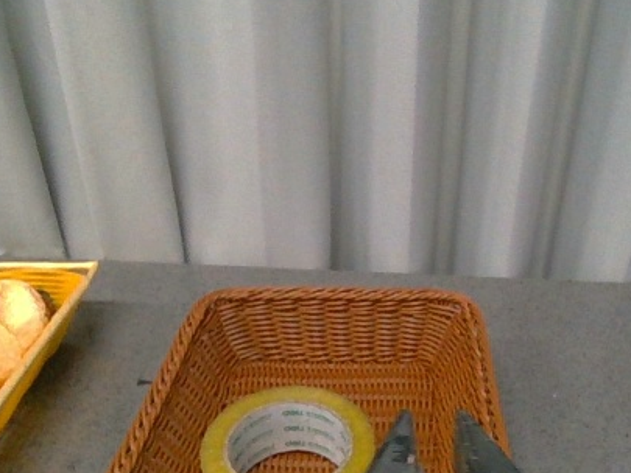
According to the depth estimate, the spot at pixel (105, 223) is 72.5 centimeters from the camera.
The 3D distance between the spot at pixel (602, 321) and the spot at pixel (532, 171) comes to 17.3 centimeters.
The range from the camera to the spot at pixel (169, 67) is 65.9 centimeters.
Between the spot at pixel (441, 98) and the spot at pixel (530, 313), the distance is 24.3 centimeters.
